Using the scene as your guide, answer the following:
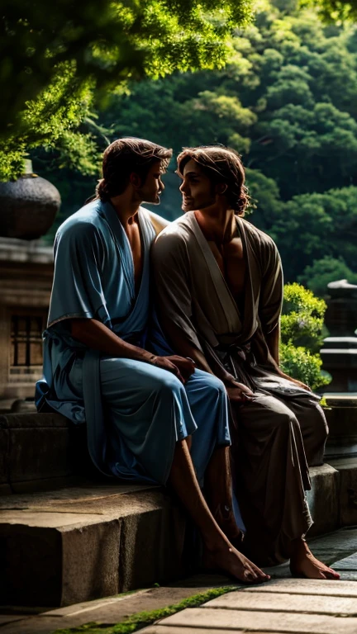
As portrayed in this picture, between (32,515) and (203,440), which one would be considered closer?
(32,515)

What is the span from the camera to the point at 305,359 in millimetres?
9695

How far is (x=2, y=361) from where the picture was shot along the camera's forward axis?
13.1 m

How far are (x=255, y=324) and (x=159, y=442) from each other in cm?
108

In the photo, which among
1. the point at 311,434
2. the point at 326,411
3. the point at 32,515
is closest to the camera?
the point at 32,515

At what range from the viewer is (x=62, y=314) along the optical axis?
4.98m

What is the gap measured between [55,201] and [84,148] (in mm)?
3960

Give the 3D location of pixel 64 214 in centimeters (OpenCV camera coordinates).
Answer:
(-279, -251, 2828)

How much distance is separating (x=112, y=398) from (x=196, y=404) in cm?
36

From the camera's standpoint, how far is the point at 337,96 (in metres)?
35.3

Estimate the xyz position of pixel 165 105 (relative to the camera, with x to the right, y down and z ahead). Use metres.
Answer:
(-0.34, -5.63, 30.83)

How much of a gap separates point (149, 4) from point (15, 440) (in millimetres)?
5086

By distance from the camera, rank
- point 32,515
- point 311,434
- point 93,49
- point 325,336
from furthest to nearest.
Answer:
1. point 325,336
2. point 311,434
3. point 32,515
4. point 93,49

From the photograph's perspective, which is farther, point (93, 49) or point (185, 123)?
point (185, 123)

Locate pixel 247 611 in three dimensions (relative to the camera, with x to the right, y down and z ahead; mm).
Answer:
(226, 965, 3799)

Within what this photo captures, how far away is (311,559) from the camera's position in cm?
485

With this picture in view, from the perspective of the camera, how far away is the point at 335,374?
14.1 m

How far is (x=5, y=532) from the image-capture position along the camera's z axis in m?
3.94

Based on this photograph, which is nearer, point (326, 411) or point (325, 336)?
point (326, 411)

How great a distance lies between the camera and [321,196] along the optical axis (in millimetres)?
32875

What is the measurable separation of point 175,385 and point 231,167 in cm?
126

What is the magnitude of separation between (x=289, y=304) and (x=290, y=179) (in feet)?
81.6

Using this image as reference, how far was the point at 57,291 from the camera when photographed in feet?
16.5
